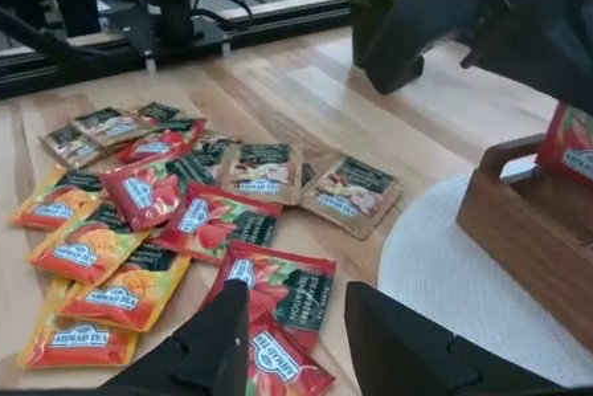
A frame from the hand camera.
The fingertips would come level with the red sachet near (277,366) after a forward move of 0.093 meters.
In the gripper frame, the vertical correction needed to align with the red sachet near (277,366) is 0.096 meters down.
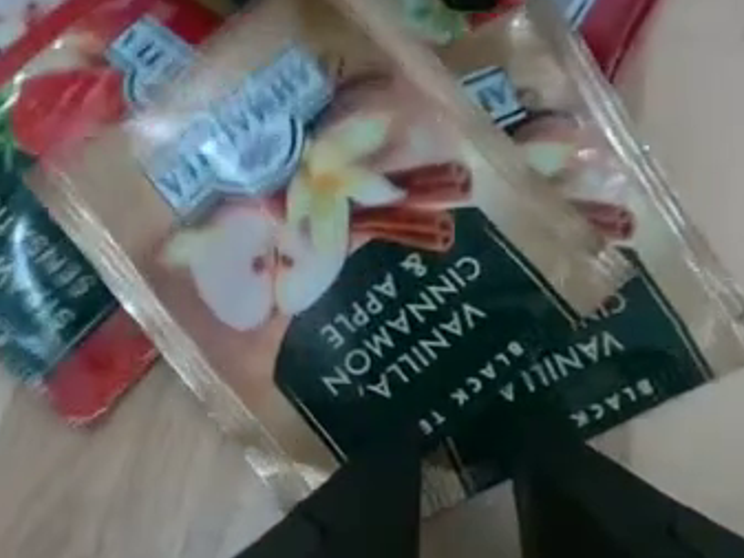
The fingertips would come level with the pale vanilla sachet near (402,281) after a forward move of 0.015 meters.
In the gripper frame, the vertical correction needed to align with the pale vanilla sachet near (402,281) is 0.023 meters up.
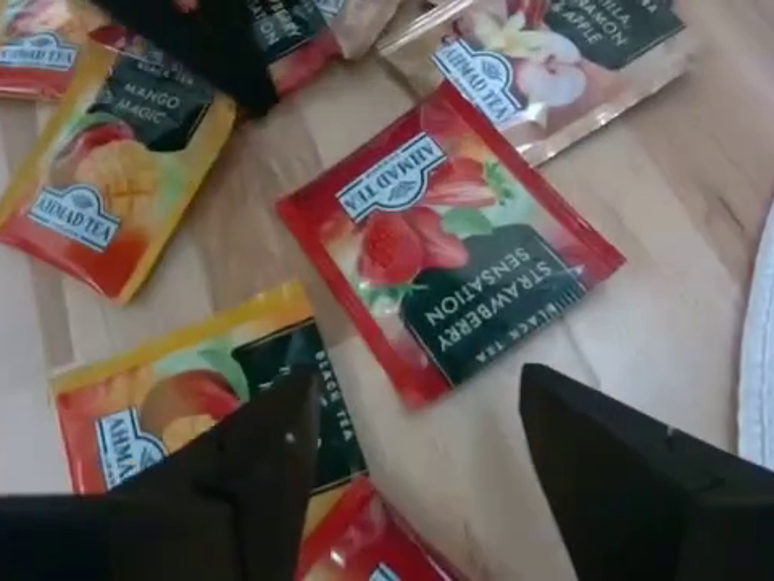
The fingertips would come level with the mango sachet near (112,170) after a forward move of 0.070 meters.
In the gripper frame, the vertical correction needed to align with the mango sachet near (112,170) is 0.035 meters up.
